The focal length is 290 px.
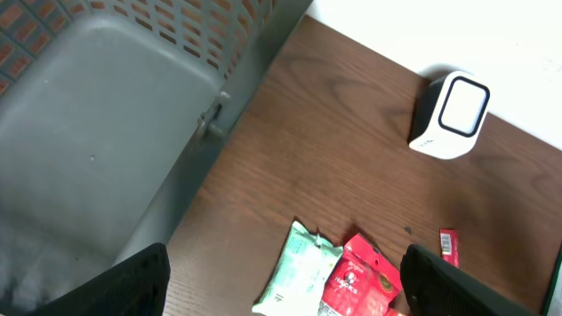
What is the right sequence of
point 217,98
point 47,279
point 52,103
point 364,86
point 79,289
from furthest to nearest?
point 364,86
point 52,103
point 47,279
point 217,98
point 79,289

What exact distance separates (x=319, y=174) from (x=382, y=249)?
15.6 centimetres

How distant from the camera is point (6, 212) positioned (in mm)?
329

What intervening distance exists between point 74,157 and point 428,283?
1.337ft

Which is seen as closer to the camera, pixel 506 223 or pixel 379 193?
pixel 379 193

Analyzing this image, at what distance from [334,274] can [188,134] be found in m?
0.280

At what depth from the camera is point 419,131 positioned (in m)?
0.468

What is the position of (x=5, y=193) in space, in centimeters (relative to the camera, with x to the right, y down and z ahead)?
(-31.7, 4.0, 33.2)

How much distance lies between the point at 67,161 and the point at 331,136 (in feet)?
1.197

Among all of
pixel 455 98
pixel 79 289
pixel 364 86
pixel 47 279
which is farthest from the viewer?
pixel 364 86

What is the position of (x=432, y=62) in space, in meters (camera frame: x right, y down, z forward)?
(0.263, -0.166, 0.496)

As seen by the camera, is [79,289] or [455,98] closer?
[79,289]

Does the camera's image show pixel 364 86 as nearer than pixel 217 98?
No

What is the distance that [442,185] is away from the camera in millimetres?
499

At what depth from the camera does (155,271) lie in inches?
3.56

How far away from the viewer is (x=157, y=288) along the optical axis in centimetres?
9.2

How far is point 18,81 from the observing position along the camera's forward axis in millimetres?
343

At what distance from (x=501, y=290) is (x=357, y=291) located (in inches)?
11.54

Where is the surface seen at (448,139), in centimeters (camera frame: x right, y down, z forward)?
(26.3, -2.9, 45.0)

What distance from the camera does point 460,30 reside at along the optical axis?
1.372ft

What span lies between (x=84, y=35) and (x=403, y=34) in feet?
1.531

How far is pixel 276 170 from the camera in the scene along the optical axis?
1.434 ft

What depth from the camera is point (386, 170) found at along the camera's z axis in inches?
18.86
